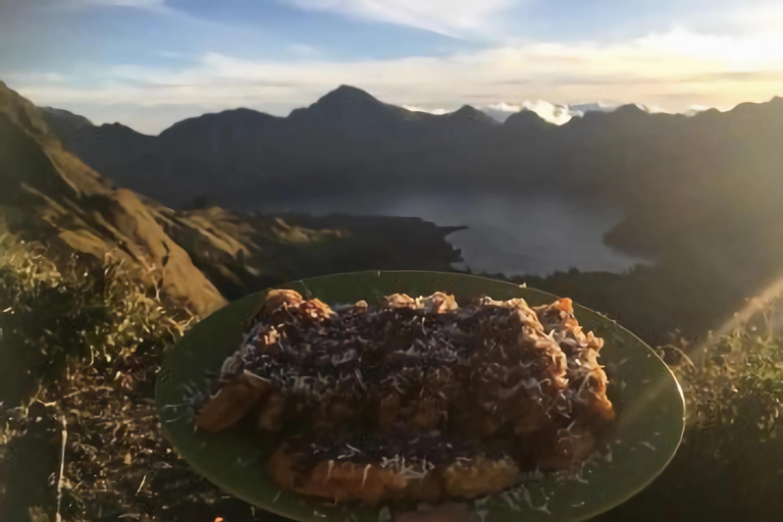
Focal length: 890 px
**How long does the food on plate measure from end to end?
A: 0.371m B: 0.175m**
B

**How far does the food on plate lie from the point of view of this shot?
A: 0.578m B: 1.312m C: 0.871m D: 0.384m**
D

